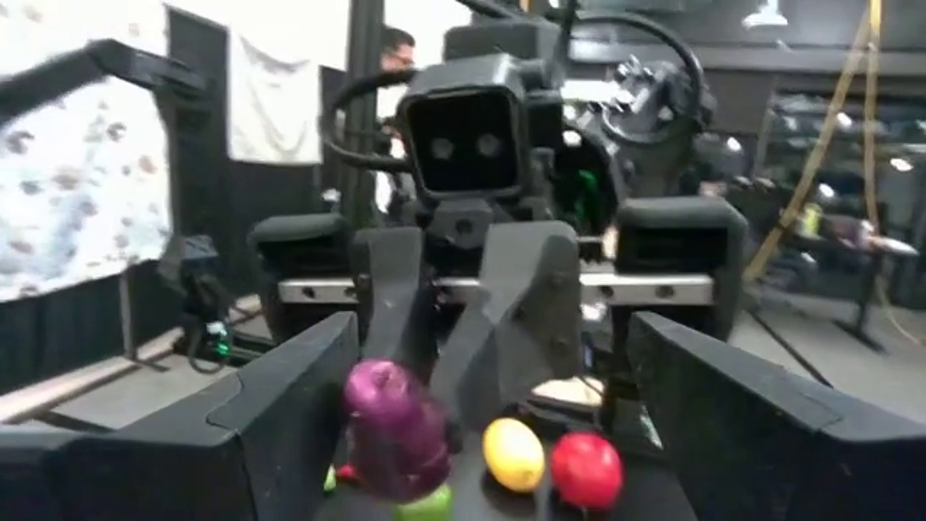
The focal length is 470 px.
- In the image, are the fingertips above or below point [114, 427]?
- Above
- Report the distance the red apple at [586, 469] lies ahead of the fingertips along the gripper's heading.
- ~25.1 centimetres
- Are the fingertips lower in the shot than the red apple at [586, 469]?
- No
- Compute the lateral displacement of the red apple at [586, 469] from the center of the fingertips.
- Right by 10.9 centimetres
